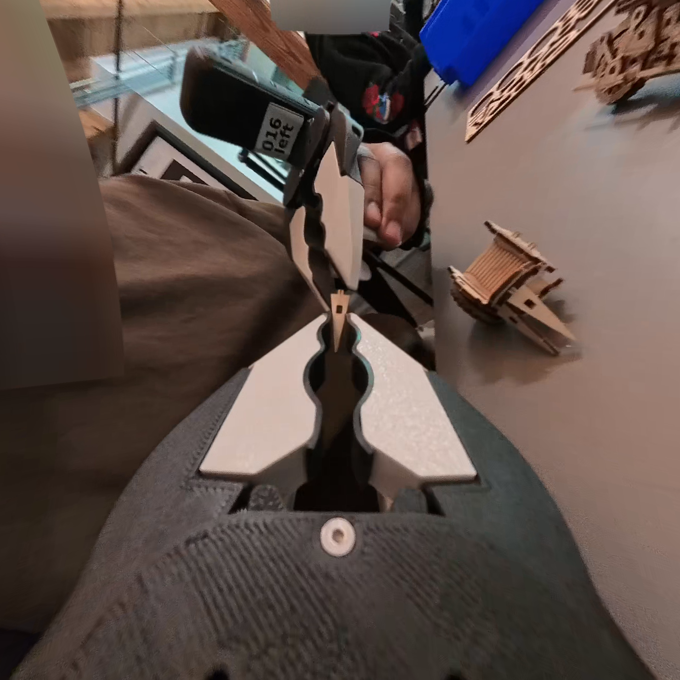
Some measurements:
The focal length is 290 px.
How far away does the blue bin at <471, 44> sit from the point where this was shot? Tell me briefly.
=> The depth of the blue bin at <471, 44> is 0.429 m.
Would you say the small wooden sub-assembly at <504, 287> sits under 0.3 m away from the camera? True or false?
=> true
